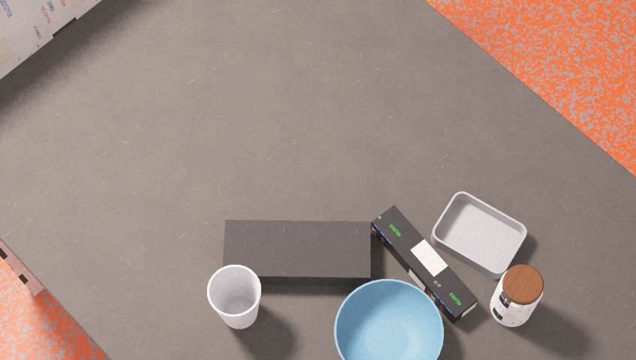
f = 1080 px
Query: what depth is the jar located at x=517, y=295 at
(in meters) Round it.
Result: Measured from the camera, the jar located at x=517, y=295 is 1.5 metres away.
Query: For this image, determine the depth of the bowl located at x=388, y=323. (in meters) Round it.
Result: Relative to the camera, the bowl located at x=388, y=323 sits at a depth of 1.6 metres.
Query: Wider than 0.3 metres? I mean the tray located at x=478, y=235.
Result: no
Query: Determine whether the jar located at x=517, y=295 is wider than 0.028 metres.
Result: yes
